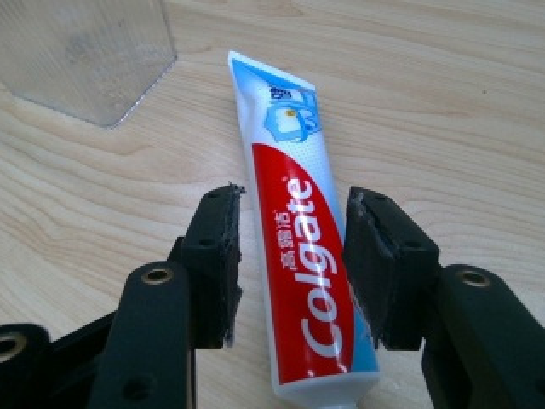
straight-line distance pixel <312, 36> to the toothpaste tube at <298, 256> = 19 centimetres
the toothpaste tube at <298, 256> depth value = 14 centimetres
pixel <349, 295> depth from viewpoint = 13 centimetres
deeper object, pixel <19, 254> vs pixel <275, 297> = pixel <19, 254>
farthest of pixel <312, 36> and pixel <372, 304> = pixel <312, 36>
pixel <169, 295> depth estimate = 6 centimetres
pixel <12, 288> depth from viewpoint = 18 centimetres
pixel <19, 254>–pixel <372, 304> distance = 19 centimetres
